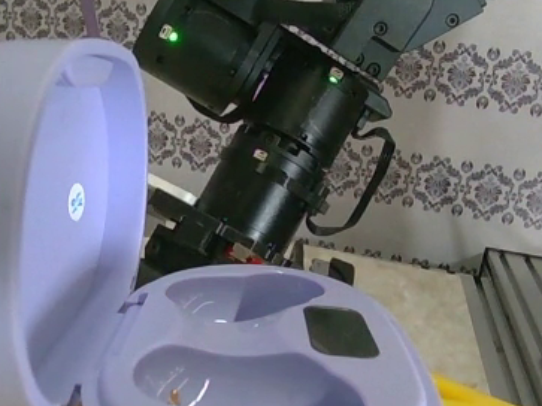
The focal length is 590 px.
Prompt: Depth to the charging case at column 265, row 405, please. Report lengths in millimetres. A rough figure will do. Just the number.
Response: 68

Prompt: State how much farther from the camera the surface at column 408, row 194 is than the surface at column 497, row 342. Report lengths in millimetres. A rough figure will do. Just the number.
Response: 162

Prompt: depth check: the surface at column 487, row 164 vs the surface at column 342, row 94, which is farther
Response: surface at column 487, row 164

